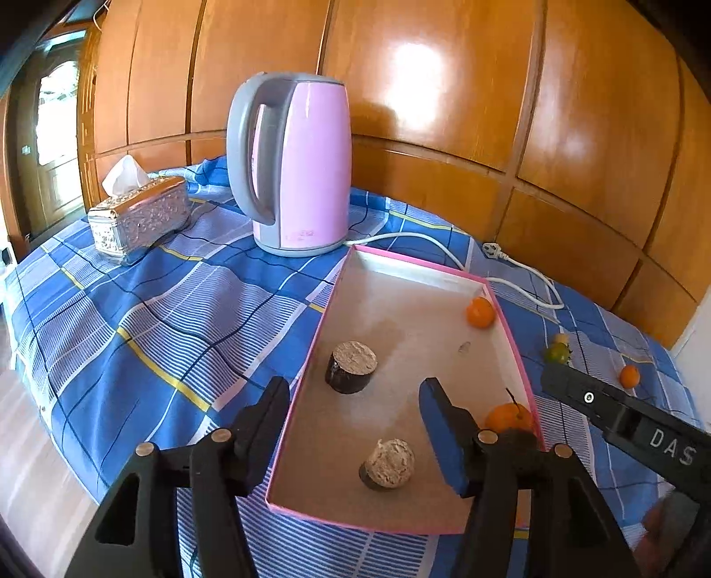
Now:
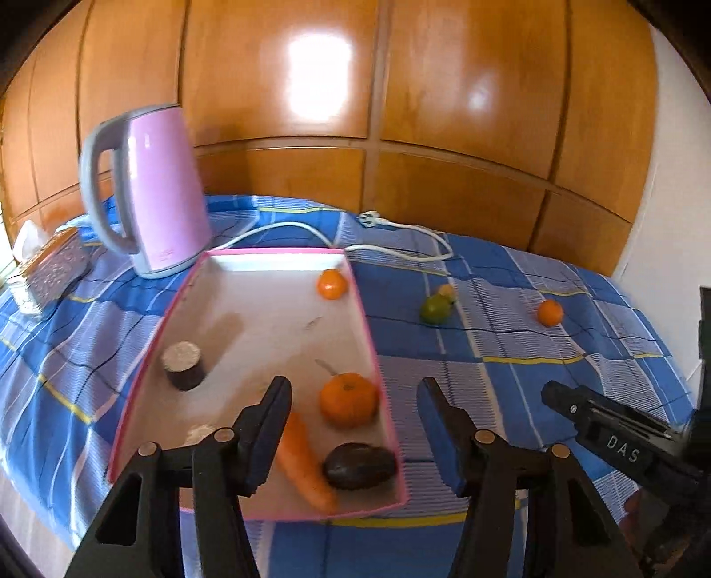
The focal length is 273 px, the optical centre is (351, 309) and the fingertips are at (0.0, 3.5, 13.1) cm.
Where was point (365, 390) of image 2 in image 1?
[529, 423]
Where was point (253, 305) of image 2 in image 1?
[404, 314]
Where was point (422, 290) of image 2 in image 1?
[542, 334]
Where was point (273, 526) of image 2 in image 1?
[437, 540]
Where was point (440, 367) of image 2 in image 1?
[557, 410]
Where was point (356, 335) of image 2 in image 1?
[503, 368]
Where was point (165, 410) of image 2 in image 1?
[324, 413]
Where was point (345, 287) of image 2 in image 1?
[492, 318]
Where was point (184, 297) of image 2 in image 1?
[337, 289]
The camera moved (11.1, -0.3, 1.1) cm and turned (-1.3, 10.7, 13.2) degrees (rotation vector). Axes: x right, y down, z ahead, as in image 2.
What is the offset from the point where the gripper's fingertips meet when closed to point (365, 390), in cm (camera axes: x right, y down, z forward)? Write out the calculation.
Match in image 1: (529, 423)
Lens distortion: too large to triangulate
Depth ≈ 18.3 cm
Right of the camera ≈ 1.0 cm
Down from the camera ≈ 5.6 cm
Offset = (right, down, depth) - fingertips = (1.0, 5.6, 18.3) - (0.0, 3.5, 13.1) = (1.0, 2.1, 5.2) cm
Between the fingers? no
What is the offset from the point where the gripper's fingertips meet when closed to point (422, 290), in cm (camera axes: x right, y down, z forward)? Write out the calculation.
Match in image 1: (542, 334)
Lens distortion: too large to triangulate
Depth ≈ 34.1 cm
Right of the camera = (x - centre x) * depth / focal length = (422 - 351) * 34.1 / 273 = 8.9 cm
Down from the camera = (y - centre y) * depth / focal length = (290 - 309) * 34.1 / 273 = -2.4 cm
Offset = (right, down, depth) - fingertips = (8.9, -2.4, 34.1) - (0.0, 3.5, 13.1) = (8.9, -5.9, 21.0) cm
Between the fingers? no
